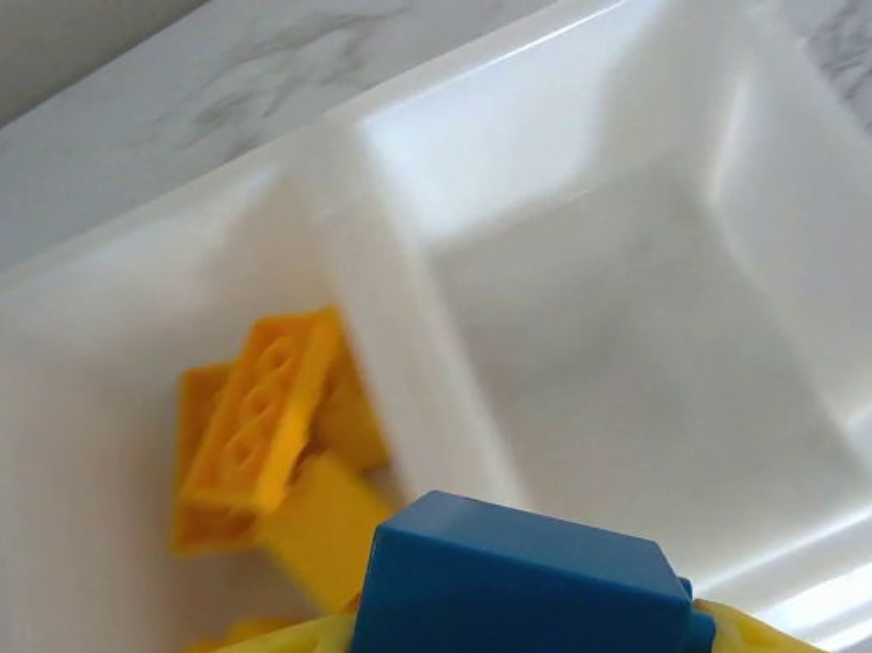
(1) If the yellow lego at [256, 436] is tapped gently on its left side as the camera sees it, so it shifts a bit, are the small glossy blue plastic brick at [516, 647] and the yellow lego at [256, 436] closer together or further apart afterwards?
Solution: closer together
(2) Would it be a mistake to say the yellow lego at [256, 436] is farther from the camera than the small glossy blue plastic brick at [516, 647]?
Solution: no
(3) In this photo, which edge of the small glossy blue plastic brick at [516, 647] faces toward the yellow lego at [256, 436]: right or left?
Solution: left
